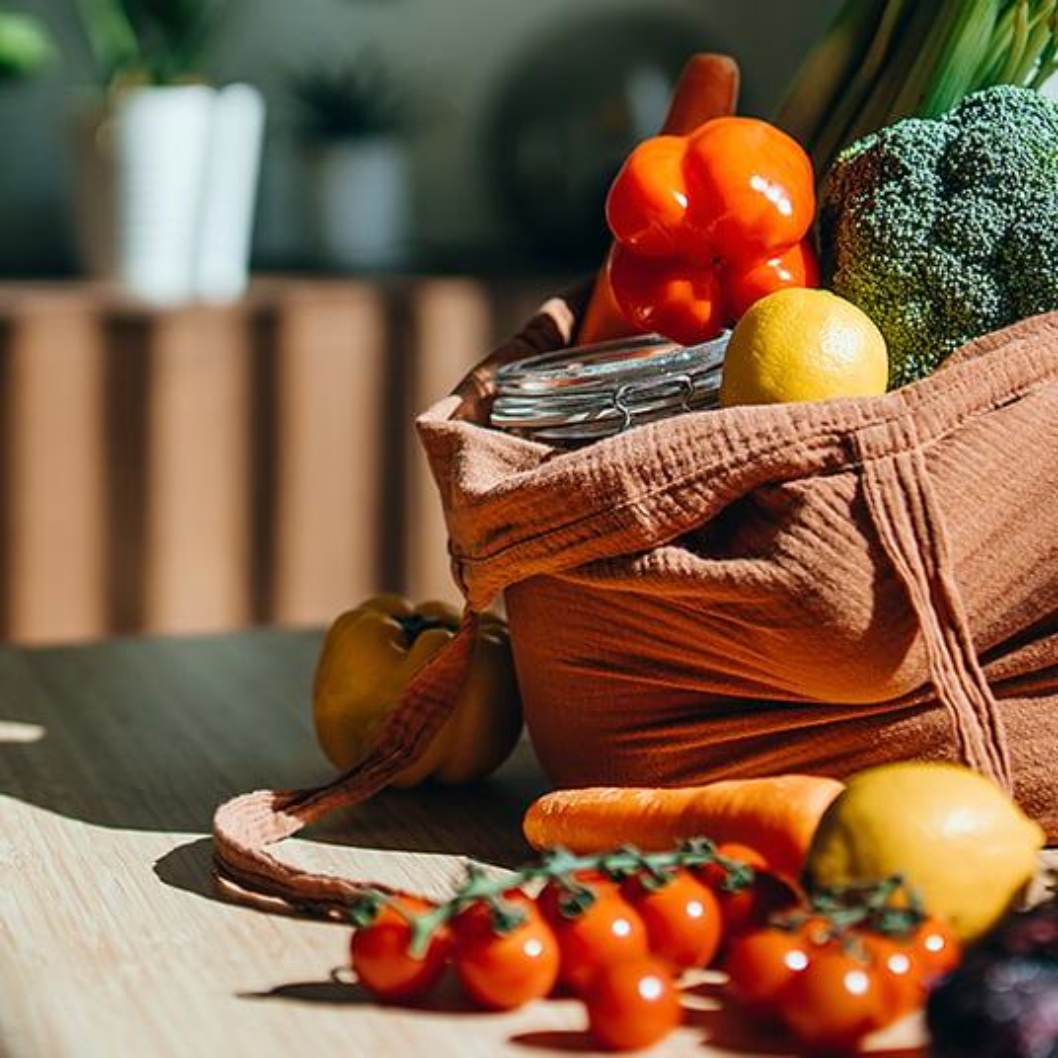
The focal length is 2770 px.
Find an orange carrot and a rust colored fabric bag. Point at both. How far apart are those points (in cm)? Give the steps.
Orange carrot: pixel (685, 818), depth: about 104.4 cm
Rust colored fabric bag: pixel (741, 593), depth: about 102.9 cm
Gap in the image plane: about 8.7 cm
Depth gap = 104.4 - 102.9 = 1.5 cm
Straight-line distance = sqrt(gap in the image plane^2 + depth gap^2) = sqrt(8.7^2 + 1.5^2) = 8.8 cm
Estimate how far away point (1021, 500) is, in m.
1.041
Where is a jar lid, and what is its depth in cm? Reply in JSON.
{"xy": [604, 387], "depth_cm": 112.4}
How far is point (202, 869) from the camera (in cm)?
110.1
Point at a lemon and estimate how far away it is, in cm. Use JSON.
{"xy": [930, 841], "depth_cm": 94.0}
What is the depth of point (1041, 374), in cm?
105.3
